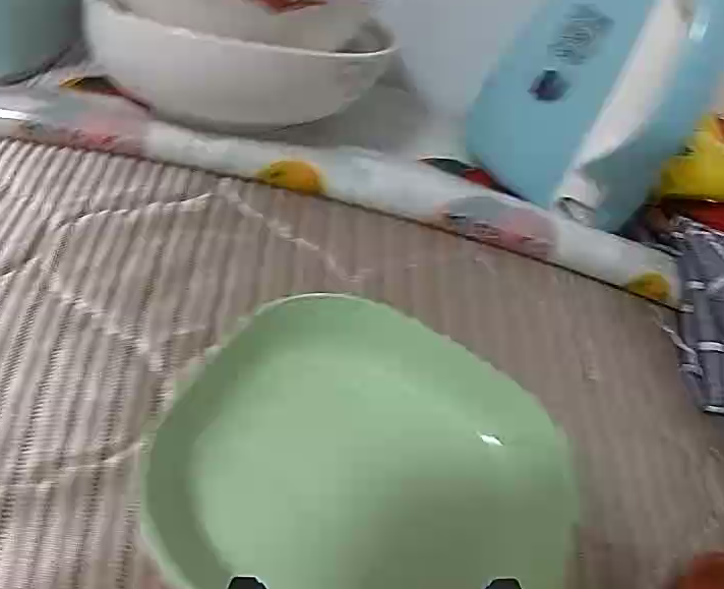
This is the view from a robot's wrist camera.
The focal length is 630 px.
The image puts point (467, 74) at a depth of 50.8 cm.
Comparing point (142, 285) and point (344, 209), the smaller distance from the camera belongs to point (142, 285).
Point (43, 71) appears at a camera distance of 37.2 cm.
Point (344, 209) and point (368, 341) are 12.6 cm apart.
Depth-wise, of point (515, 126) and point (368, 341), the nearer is point (368, 341).
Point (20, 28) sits 33.2 cm from the camera.
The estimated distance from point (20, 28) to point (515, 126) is 32.7 cm.
